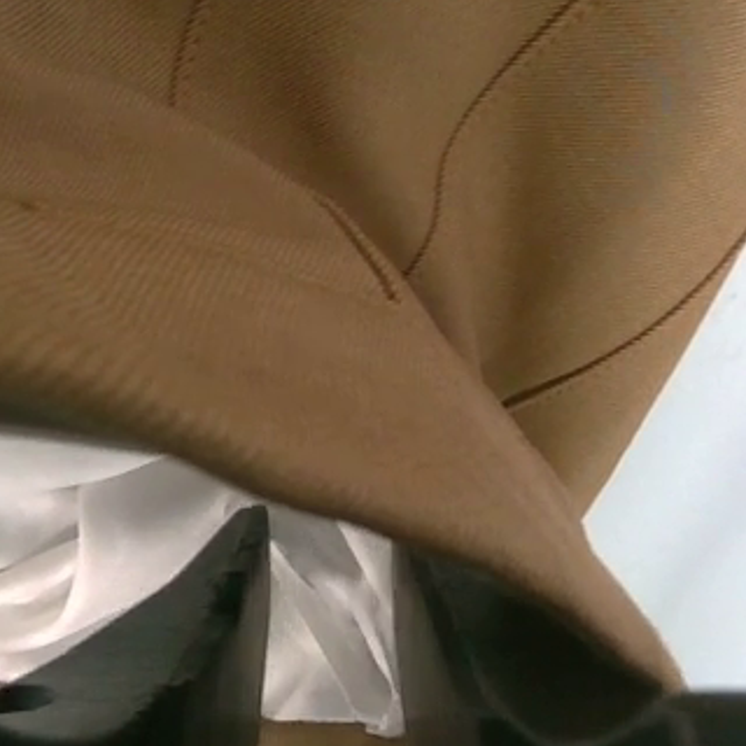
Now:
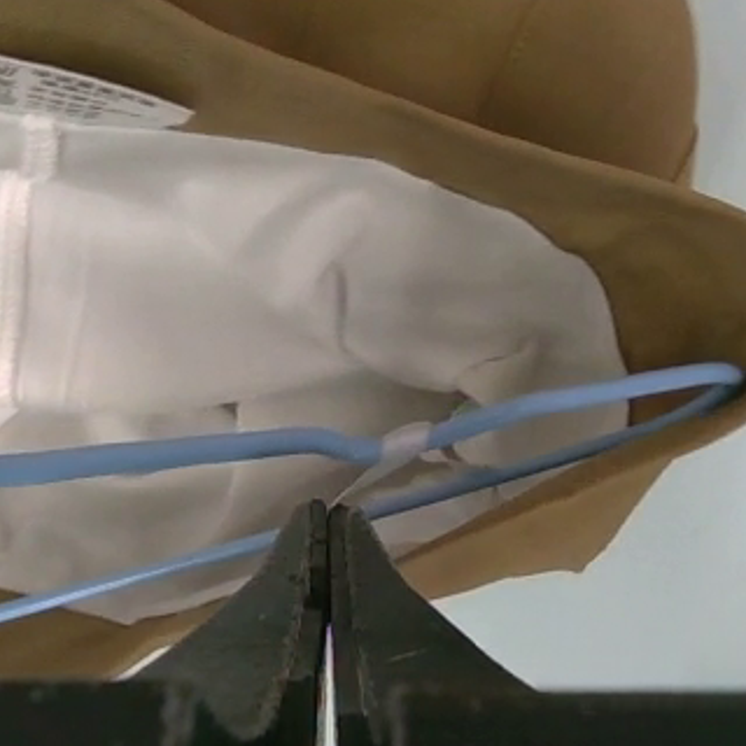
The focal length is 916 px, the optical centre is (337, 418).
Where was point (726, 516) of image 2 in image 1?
[654, 556]
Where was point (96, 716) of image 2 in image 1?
on the gripper
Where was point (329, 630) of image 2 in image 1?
on the gripper
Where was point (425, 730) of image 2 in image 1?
on the gripper
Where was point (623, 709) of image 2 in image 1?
on the gripper
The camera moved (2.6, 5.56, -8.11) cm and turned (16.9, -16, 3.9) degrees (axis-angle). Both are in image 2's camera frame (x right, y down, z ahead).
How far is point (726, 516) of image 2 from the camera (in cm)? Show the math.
Match in image 1: (654, 556)
Lens distortion: small
With the camera's turn undone = (654, 556) rotated by (-16.9, 16, -3.9) degrees = (1058, 867)
Shift in y = 867 - 516 = 351 px
Pixels from centre = 867 - 418 = 449 px
Depth = (focal length * move down - pixels from centre * move ahead) / shift = (916 * 5.56 - 449 * (-8.11)) / 351 = (5092.96 - (-3641.39)) / 351 = 8734.35 / 351 = 24.9 cm
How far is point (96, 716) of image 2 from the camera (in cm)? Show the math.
Match in image 1: it moves with the camera, so can't triangulate
Depth ~ 3.4 cm
